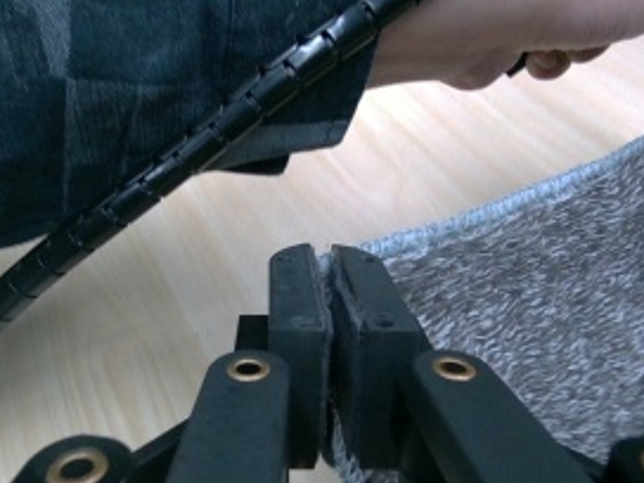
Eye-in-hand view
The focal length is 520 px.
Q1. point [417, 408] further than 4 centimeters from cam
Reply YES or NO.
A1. YES

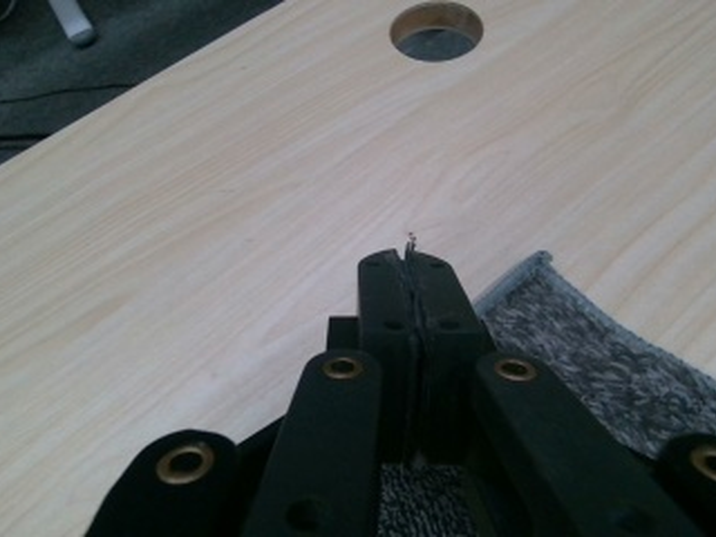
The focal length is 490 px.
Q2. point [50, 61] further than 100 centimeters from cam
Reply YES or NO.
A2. YES

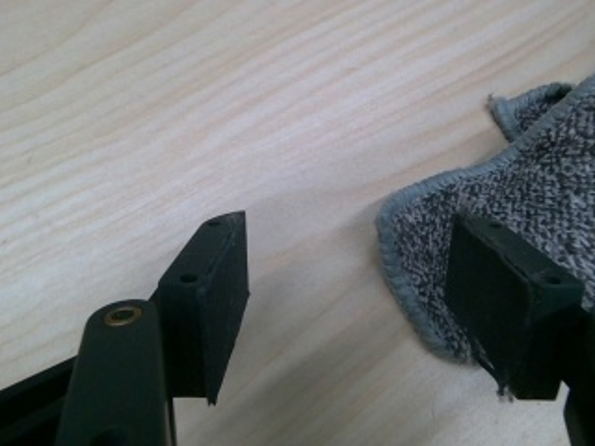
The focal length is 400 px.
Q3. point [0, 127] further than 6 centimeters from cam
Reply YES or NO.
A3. YES

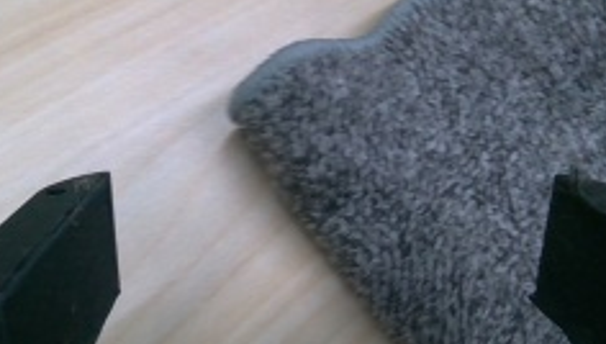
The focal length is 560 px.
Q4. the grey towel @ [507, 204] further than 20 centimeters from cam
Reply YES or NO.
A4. NO

